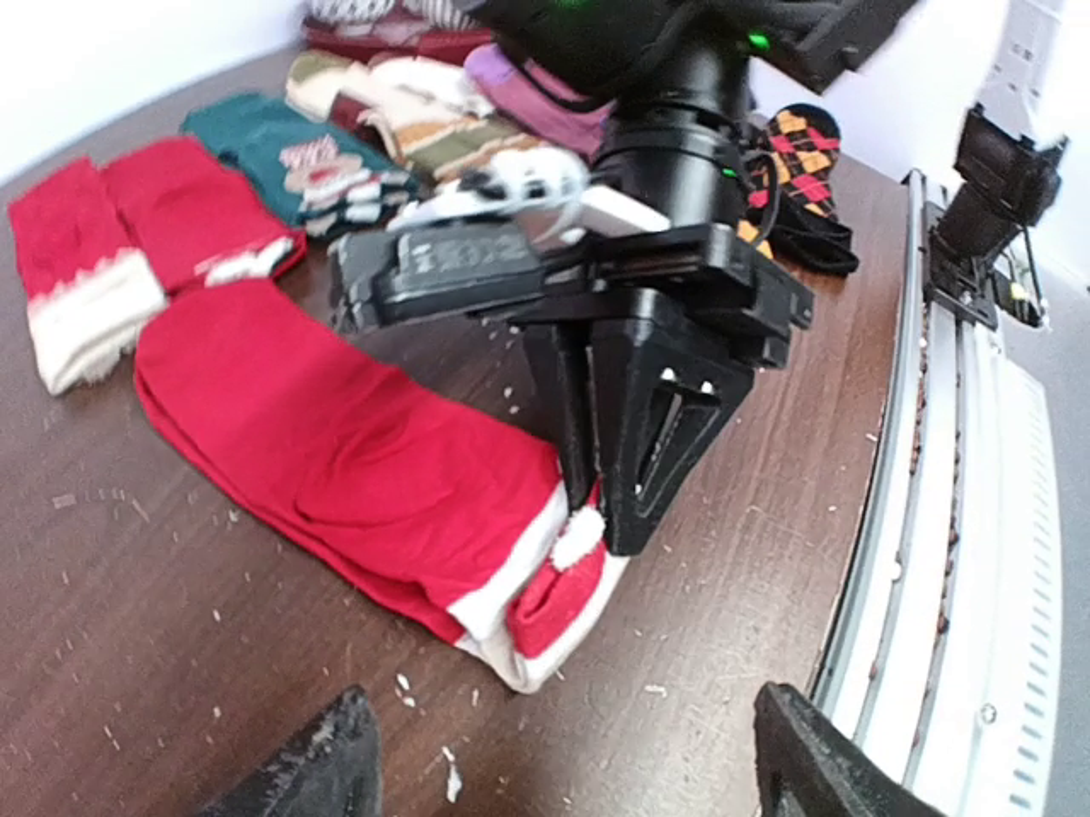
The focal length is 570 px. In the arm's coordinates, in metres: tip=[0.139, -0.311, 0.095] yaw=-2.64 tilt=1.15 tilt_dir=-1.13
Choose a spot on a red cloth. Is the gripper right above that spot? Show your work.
Red cloth: at (433, 502)
Where the gripper would land: (534, 768)
Offset right in the image ≈ -0.040 m
Offset up in the image ≈ 0.087 m
Image right, in the arm's axes = (cos(yaw), sin(yaw)) = (cos(-2.64), sin(-2.64)) = (-0.877, -0.481)
Image up, in the arm's axes = (-sin(yaw), cos(yaw)) = (0.481, -0.877)
Move = offset right * image right + offset up * image up = -0.040 * (-0.877, -0.481) + 0.087 * (0.481, -0.877) = (0.077, -0.057) m
Goal = tip + move = (0.139, -0.311) + (0.077, -0.057) = (0.216, -0.368) m
Length of the move = sqrt(0.077^2 + (-0.057)^2) = 0.096 m
Lined up (within 0.02 m)? 0.096 >= 0.02, so no
